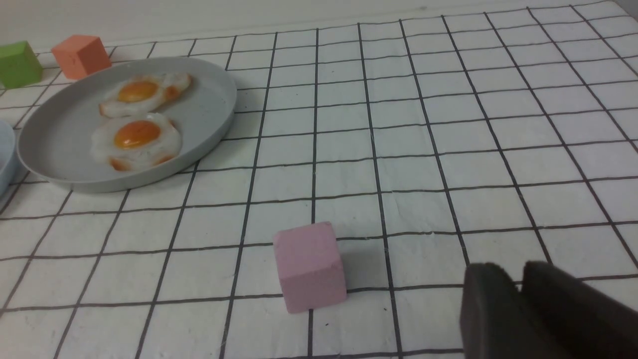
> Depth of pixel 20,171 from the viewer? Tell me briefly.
38.3 cm, roughly.
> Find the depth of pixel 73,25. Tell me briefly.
Somewhere near 54.6 cm.
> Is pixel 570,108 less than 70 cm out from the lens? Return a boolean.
true
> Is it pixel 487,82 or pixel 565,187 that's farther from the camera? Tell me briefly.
Pixel 487,82 is deeper.
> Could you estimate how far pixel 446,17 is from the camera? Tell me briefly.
It's about 53.1 cm away.
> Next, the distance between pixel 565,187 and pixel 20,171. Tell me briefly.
~43.1 cm
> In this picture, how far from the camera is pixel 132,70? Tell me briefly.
That's 47.1 cm.
